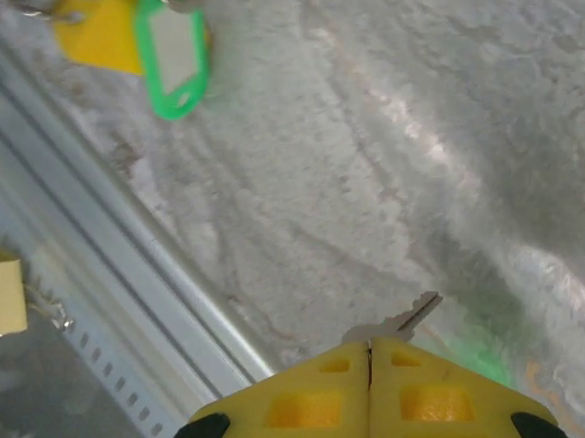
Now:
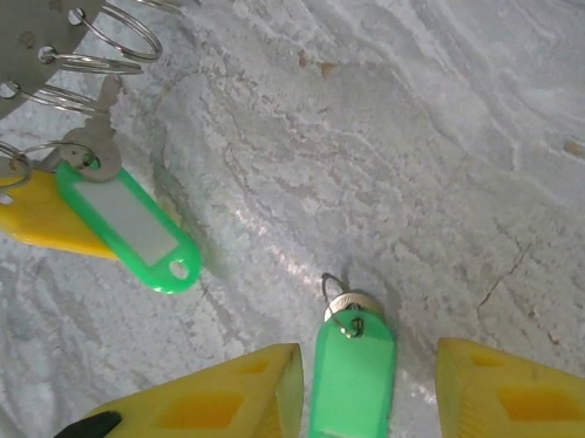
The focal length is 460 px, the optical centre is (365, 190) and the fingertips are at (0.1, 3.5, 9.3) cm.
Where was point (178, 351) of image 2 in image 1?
[331, 205]
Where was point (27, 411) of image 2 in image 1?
[196, 244]
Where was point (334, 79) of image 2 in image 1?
out of view
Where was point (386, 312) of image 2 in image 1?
[573, 181]
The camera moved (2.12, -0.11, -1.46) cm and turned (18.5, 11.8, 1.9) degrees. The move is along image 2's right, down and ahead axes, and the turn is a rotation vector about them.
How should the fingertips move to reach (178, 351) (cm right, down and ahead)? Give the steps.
In image 1: (331, 205)
Lens distortion: small
Without the rotation = (331, 205) rotated by (-18.5, -11.8, -1.9) degrees = (229, 368)
Shift in x = 229 − 178 = 51 px
Pixels from centre = 229 − 365 = -136 px
Depth = (focal length × move right − pixels from centre × move ahead) / shift = (460 × 2.12 − (-136) × (-1.46)) / 51 = (975.2 − 198.56) / 51 = 776.64 / 51 = 15.2 cm
Right of the camera = (x − centre x) × depth / focal length = (178 − 365) × 15.2 / 460 = -6.2 cm
Down from the camera = (y − centre y) × depth / focal length = (351 − 190) × 15.2 / 460 = 5.3 cm
Offset = (right, down, depth) − fingertips = (-6.2, 5.3, 15.2) − (0.1, 3.5, 9.3) = (-6.3, 1.8, 5.9) cm
Between the fingers? no
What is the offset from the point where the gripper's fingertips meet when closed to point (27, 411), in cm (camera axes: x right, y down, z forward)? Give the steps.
In image 1: (196, 244)
Lens distortion: small, but there's too little parallax to triangulate reliably
Depth by eye ≈ 16.4 cm
Right of the camera ≈ -12.2 cm
Down from the camera ≈ 8.0 cm
Offset = (right, down, depth) − fingertips = (-12.2, 8.0, 16.4) − (0.1, 3.5, 9.3) = (-12.3, 4.5, 7.1) cm
Between the fingers? no
